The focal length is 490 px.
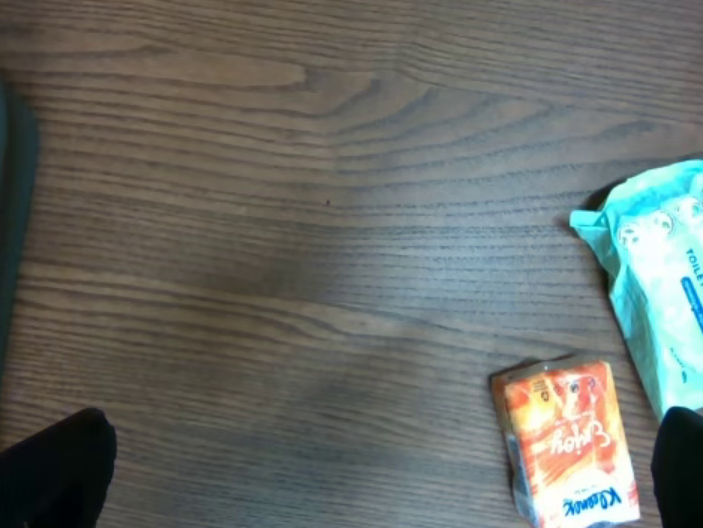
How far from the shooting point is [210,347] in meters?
0.254

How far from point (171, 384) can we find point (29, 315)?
0.082 metres

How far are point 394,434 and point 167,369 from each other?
0.400 feet

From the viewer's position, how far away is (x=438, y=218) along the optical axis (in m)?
0.252

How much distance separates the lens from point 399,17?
0.256 m

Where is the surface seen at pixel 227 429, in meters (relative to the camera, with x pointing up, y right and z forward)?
(-0.085, -0.064, 0.252)

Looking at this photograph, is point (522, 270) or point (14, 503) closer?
point (14, 503)

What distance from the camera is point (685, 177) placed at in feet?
0.772

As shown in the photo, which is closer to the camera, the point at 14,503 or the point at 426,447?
the point at 14,503

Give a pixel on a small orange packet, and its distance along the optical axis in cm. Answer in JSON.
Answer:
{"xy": [568, 443], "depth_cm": 21.6}

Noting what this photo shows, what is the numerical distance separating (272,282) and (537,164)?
0.152 metres

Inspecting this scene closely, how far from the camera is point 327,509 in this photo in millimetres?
249

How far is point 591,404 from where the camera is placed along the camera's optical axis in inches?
8.56

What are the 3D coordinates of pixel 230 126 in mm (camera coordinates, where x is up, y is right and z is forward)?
(72, -63, 257)

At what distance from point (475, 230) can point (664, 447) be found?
6.80 inches

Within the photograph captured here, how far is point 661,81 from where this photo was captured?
0.250 m

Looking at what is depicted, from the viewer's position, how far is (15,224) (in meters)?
0.252

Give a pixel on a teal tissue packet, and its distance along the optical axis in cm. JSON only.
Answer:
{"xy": [694, 287], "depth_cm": 21.9}
